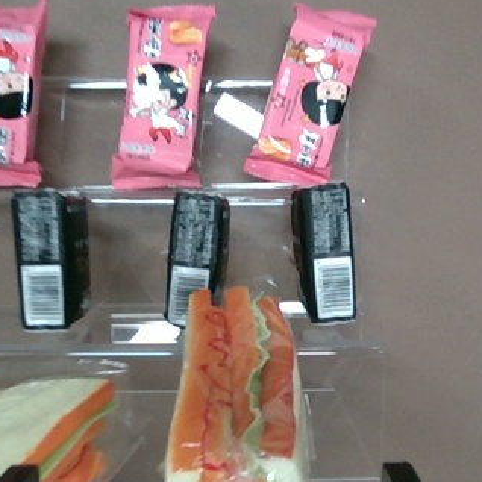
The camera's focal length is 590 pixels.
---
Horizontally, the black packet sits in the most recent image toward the left.
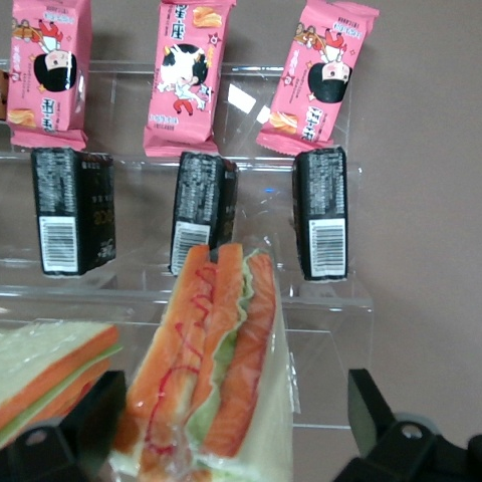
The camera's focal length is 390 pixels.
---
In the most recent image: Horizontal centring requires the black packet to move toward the right.
